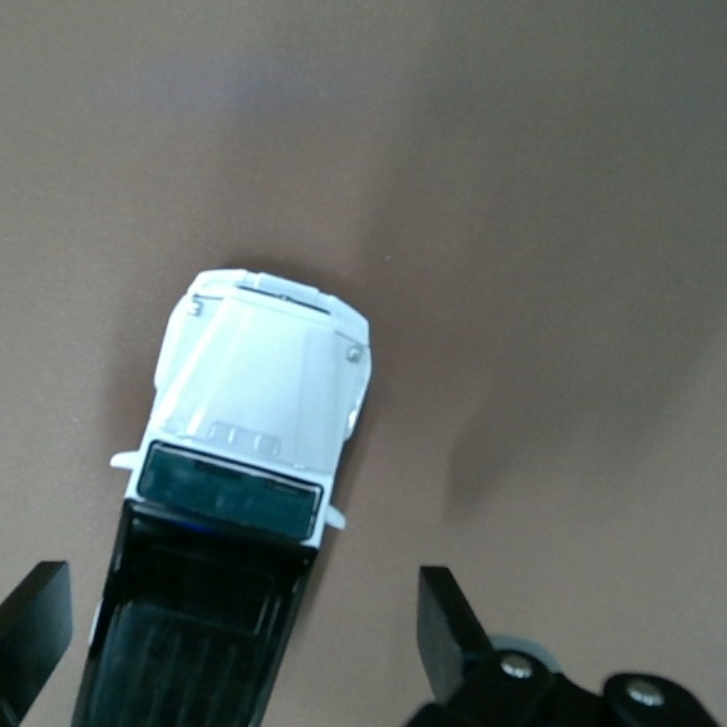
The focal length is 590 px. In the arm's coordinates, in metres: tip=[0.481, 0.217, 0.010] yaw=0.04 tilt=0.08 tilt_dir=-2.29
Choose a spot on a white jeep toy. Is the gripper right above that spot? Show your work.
White jeep toy: at (242, 499)
Where the gripper would land: (249, 577)
Error right in the picture ≈ 0.002 m
Error up in the picture ≈ 0.034 m
Picture right, in the arm's axes = (cos(yaw), sin(yaw)) = (cos(0.04), sin(0.04)) = (0.999, 0.040)
Picture up, in the arm's axes = (-sin(yaw), cos(yaw)) = (-0.040, 0.999)
Move = error right × picture right + error up × picture up = 0.002 × (0.999, 0.040) + 0.034 × (-0.040, 0.999) = (0.001, 0.034) m
Target = tip + move = (0.481, 0.217) + (0.001, 0.034) = (0.482, 0.251) m
Length of the move = √(0.001² + 0.034²) = 0.034 m
Lined up (within 0.02 m)? 0.034 ≥ 0.02, so no
